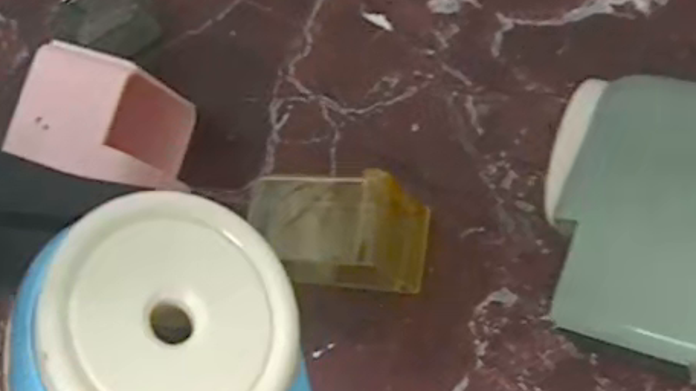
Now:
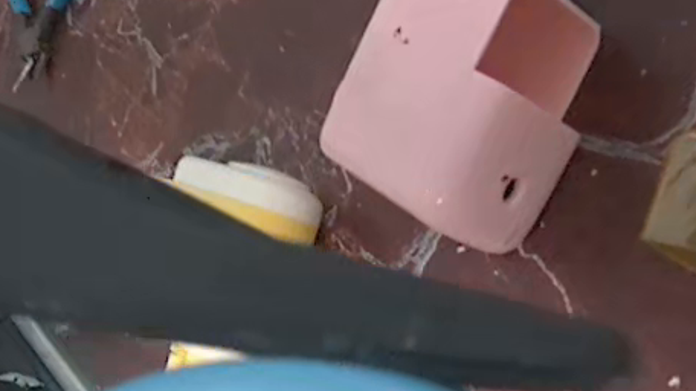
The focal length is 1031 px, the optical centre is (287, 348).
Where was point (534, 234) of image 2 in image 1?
hidden
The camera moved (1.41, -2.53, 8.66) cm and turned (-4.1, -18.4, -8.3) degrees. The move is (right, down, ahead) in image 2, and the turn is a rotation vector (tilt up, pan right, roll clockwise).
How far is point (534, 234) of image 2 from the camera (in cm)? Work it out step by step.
In image 1: hidden, so can't triangulate
Depth by eye ≈ 35.6 cm
